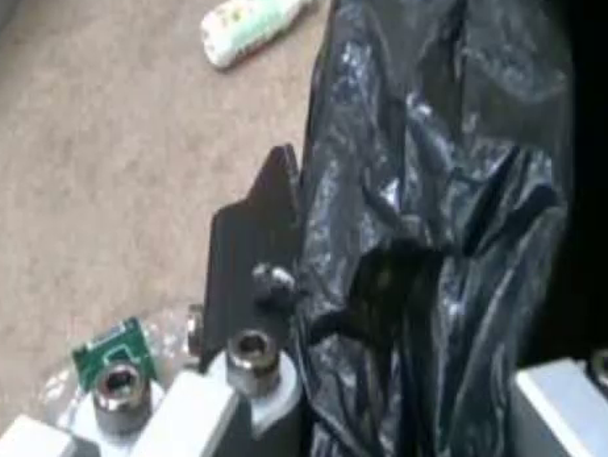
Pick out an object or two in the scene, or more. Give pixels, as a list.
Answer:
- green scrap (112, 356)
- black bag (446, 119)

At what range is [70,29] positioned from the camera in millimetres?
787

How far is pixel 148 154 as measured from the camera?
647 millimetres

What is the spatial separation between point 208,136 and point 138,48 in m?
0.167

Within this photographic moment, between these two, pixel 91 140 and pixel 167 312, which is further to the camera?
pixel 91 140

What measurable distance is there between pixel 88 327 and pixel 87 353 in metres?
0.081

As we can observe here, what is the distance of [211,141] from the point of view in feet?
2.132

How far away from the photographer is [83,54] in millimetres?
756

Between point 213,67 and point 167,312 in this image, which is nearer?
point 167,312

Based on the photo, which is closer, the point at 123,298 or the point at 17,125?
the point at 123,298

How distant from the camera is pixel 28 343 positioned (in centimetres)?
52.7

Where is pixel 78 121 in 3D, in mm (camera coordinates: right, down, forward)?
(-250, -88, 687)

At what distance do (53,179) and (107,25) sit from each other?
212mm

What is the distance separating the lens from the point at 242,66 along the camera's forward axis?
71.5cm

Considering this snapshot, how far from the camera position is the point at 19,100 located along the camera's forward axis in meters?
0.714

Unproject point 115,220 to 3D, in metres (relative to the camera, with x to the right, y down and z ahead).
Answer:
(-0.181, -0.006, 0.599)

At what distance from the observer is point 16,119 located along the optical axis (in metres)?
0.696

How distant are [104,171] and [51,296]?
0.125 meters
